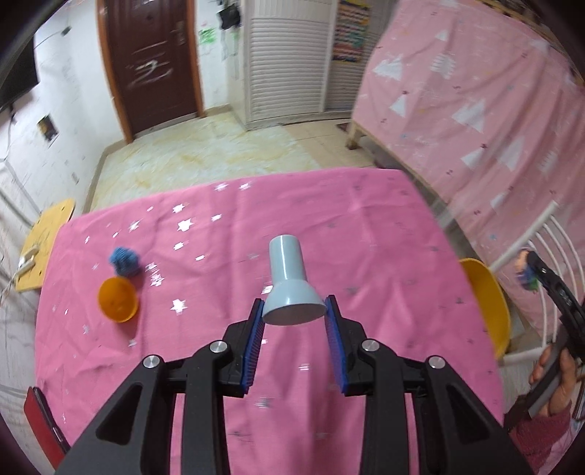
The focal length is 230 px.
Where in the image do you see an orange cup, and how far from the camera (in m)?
(118, 300), 0.158 m

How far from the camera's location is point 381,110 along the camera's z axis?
3.924ft

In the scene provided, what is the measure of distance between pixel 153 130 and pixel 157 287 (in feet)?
7.929

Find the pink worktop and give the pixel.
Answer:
[384, 262]

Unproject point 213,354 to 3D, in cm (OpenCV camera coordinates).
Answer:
(-2.9, 3.7, 7.0)

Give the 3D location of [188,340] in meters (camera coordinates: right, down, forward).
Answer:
(-0.092, 0.080, 0.170)

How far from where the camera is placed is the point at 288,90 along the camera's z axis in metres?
1.560

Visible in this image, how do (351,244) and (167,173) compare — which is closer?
(351,244)

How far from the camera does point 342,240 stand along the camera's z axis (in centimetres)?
23.9

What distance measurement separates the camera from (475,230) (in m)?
0.911

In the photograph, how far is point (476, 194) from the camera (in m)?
0.862

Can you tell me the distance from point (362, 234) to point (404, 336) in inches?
4.74

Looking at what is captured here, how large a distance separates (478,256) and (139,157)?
2.636 metres

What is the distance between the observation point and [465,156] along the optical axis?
856mm

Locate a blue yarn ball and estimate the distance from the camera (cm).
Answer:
(125, 259), 17.5 cm

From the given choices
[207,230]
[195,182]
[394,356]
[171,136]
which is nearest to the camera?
[394,356]

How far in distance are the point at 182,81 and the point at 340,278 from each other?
93.59 inches

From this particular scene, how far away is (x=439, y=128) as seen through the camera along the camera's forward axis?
0.933 m

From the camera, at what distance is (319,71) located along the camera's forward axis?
1.484 metres

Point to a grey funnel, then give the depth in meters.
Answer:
(289,281), 0.111 meters

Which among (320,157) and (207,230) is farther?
(320,157)
